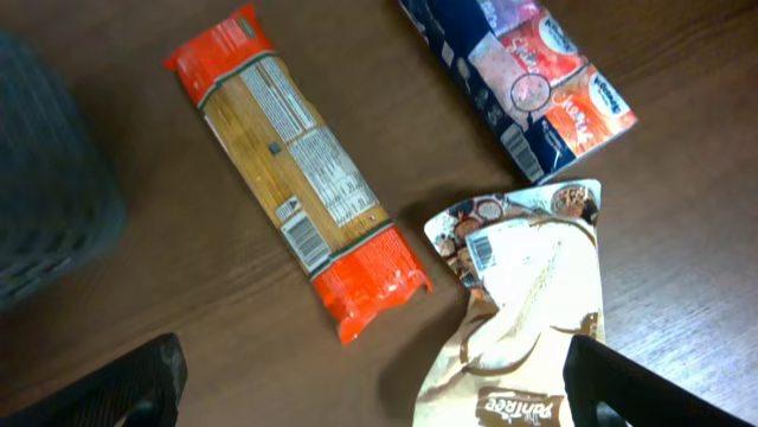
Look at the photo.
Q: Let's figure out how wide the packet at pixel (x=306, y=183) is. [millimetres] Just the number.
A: 82
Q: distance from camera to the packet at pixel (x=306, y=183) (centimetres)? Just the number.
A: 31.2
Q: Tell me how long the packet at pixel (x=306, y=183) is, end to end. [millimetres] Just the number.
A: 282
